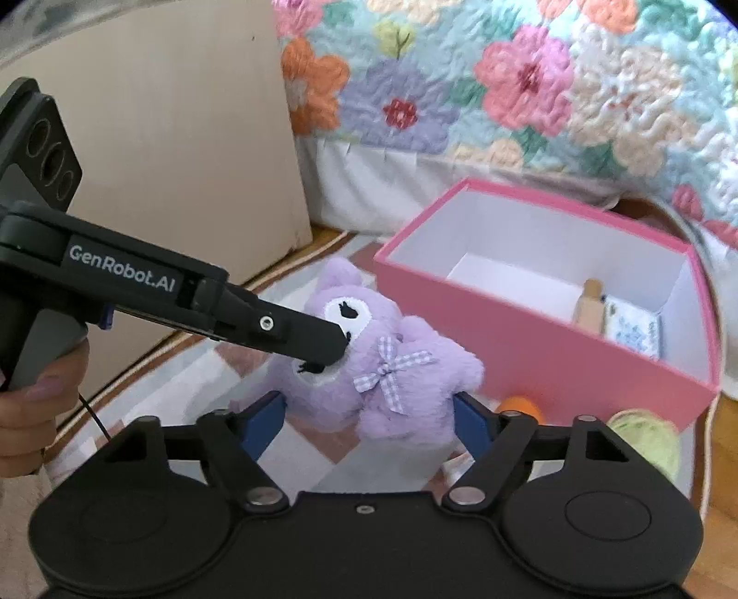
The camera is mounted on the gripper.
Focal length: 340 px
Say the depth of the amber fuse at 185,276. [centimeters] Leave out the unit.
No amber fuse visible
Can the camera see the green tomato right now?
No
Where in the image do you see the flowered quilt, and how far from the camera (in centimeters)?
531,92, 31.5cm
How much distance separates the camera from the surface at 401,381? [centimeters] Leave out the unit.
13.2
